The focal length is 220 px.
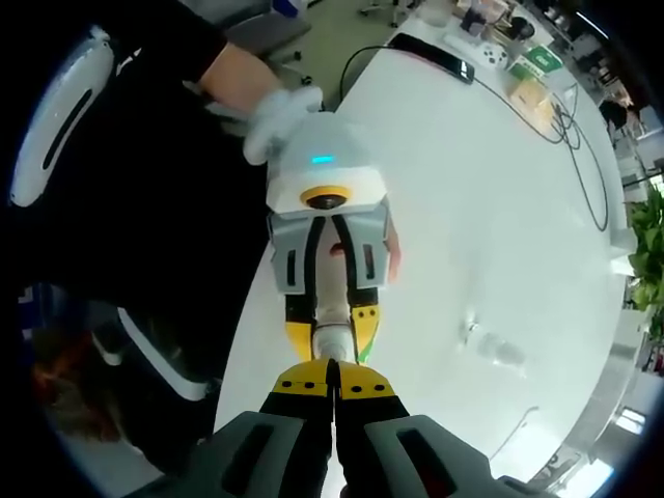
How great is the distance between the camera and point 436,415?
0.240 m

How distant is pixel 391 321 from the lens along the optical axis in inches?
9.49

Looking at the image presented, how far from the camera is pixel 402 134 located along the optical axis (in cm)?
24.8

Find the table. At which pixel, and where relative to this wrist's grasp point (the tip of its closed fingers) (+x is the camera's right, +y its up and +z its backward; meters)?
(467, 187), offset (0.157, 0.149, -0.122)

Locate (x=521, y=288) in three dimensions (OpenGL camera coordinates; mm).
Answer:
(274, -49, -250)

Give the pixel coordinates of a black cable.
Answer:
[581, 145]

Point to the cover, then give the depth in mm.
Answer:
(497,348), 180 mm

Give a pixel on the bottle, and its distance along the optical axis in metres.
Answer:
(331, 296), 0.239 metres

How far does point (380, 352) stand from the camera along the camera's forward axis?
9.43 inches

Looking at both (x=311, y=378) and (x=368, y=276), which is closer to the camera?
(x=311, y=378)

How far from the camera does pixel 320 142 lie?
96 millimetres

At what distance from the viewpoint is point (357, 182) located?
10.5 cm

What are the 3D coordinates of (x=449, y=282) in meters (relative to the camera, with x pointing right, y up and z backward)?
(0.132, -0.031, -0.245)

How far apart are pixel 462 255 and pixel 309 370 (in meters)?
0.234

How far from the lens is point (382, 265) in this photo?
0.164 metres

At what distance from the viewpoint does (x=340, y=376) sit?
0.291 feet

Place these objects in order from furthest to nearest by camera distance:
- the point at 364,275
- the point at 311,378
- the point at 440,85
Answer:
1. the point at 440,85
2. the point at 364,275
3. the point at 311,378

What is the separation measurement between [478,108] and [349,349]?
1.334 feet

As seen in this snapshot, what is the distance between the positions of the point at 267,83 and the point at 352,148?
0.763 feet

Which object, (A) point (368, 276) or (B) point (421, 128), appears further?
(B) point (421, 128)

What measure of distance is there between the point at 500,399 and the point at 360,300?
349 mm
